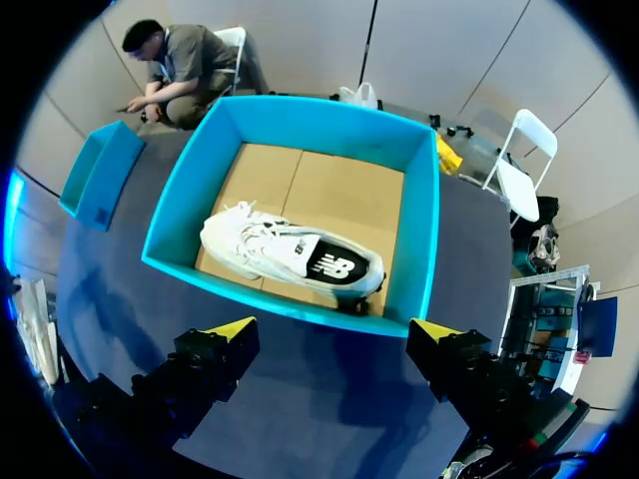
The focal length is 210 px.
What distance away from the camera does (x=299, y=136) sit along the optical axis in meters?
0.354

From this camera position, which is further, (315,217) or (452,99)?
(452,99)

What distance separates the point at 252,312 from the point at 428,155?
1.252ft

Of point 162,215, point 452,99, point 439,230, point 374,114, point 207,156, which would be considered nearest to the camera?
point 162,215

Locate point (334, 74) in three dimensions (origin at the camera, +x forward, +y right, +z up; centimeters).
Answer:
(109.5, 0.7, 117.8)

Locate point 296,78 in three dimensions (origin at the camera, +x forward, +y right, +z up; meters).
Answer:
(1.143, -0.272, 1.202)

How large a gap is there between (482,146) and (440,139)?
72.9cm

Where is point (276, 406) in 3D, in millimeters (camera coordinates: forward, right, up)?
(290, -106, -295)

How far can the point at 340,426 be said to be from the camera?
0.286 meters

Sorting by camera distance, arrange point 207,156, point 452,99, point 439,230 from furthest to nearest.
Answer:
point 452,99, point 439,230, point 207,156

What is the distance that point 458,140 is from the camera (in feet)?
4.673

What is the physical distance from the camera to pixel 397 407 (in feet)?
0.980

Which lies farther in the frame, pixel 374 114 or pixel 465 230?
pixel 465 230

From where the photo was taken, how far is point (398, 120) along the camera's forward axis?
0.269m

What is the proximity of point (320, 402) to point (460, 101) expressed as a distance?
1858 mm

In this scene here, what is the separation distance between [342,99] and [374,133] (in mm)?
1228

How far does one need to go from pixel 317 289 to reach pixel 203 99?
1.132 m

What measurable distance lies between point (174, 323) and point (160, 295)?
0.224ft

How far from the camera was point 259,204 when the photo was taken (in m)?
0.368

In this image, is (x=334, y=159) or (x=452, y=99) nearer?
(x=334, y=159)

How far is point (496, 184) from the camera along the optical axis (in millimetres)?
1344

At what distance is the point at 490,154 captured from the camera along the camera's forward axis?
1.440 m

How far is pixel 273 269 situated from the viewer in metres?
0.247
